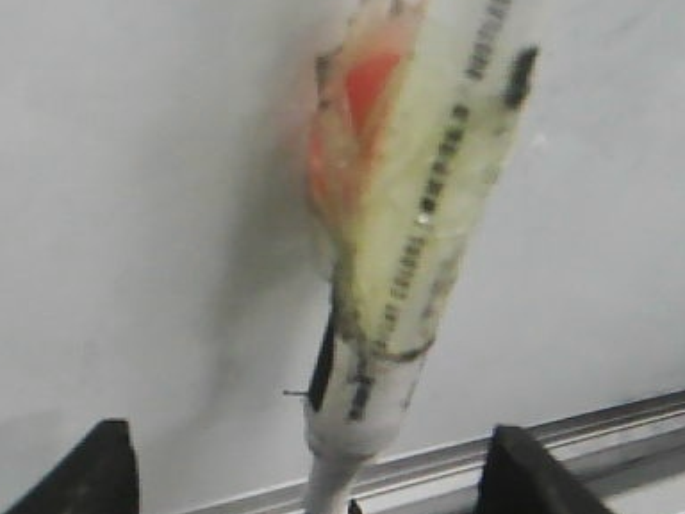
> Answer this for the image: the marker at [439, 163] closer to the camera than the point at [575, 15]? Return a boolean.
True
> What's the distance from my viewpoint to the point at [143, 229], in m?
That's 0.117 meters.
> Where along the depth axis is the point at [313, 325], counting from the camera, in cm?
Roughly 14.6 centimeters.
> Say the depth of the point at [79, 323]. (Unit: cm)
The depth is 12.2 centimeters.
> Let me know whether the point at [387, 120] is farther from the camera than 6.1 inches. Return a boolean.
False
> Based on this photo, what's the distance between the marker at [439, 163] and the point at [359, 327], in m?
Estimated: 0.027 meters.
